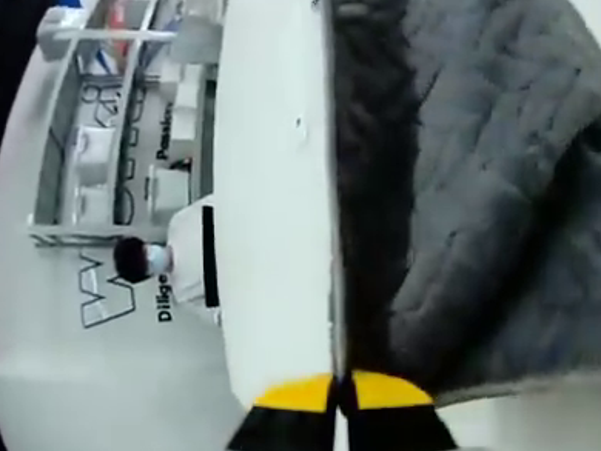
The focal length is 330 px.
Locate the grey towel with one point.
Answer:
(487,163)

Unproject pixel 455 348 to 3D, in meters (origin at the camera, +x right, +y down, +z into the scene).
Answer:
(0.071, 0.059, 0.132)

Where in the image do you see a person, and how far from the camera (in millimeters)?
[148, 263], 1810 millimeters

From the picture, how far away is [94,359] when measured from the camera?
1945 mm

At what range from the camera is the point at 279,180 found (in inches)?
18.09

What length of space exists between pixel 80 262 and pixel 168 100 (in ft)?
4.883

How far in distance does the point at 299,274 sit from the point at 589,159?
1.112ft

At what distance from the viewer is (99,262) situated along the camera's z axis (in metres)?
2.148

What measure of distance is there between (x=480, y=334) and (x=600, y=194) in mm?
86

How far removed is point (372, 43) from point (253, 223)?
43.9 cm

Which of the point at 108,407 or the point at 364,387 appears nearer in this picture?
the point at 364,387

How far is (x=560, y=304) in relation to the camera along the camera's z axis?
0.330 feet

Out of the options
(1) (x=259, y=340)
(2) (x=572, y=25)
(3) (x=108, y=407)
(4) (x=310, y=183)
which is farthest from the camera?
(3) (x=108, y=407)

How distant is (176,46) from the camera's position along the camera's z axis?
200.4cm

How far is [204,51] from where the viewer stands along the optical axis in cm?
206.9

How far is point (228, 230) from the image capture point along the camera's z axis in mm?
776

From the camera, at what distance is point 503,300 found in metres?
0.125

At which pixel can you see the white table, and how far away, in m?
(275, 163), 0.479 m

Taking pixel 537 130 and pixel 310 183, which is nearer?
pixel 537 130

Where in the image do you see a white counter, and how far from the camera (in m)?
[275,194], 0.474 m

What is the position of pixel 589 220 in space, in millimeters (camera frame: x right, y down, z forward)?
(117, -2, 95)
